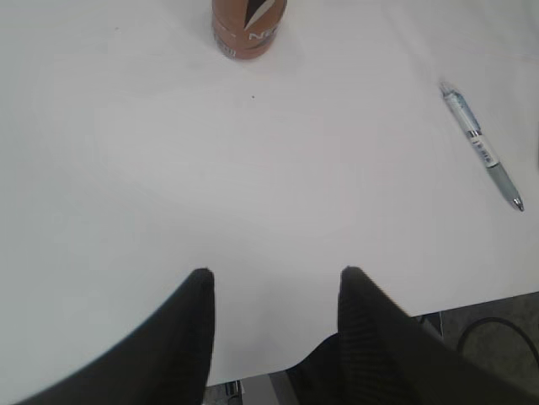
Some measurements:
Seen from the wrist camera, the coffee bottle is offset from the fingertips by 21 mm to the left.
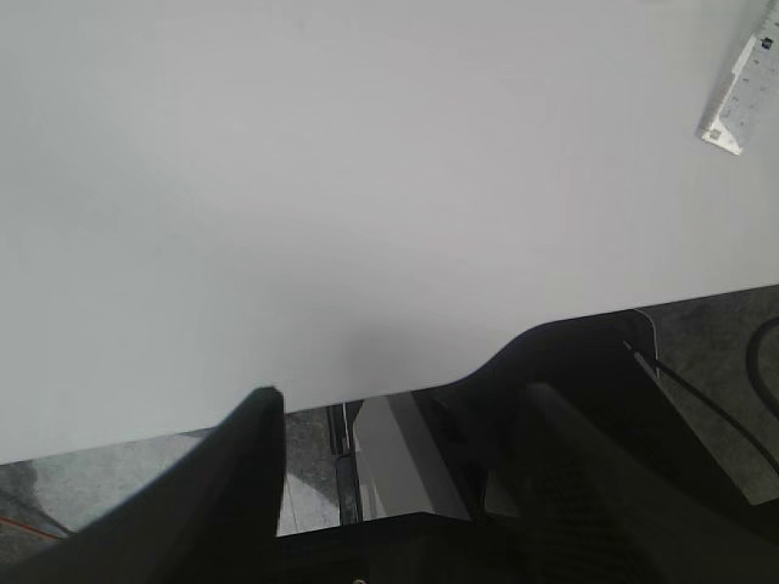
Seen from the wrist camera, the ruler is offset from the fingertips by 182 mm to the right.
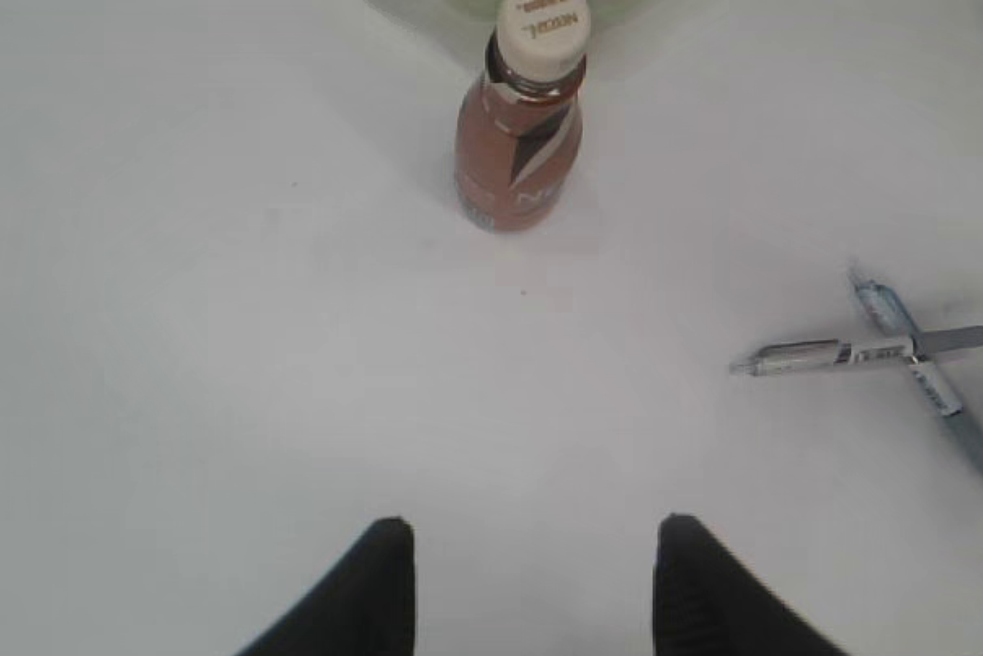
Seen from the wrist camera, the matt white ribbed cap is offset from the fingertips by 3 mm to the right.
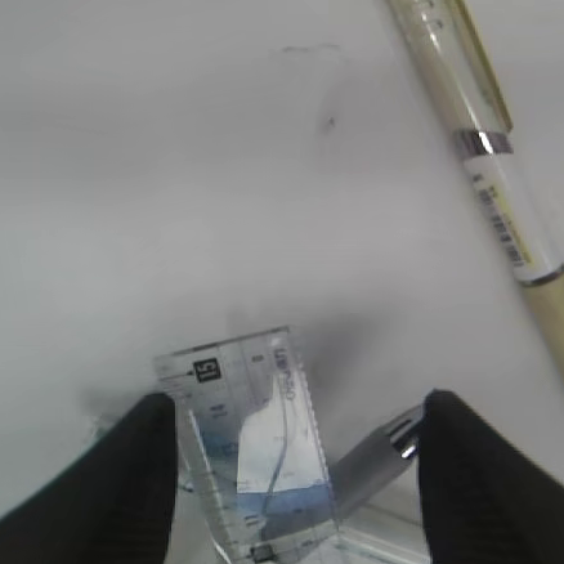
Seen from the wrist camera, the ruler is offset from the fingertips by 10 mm to the left.
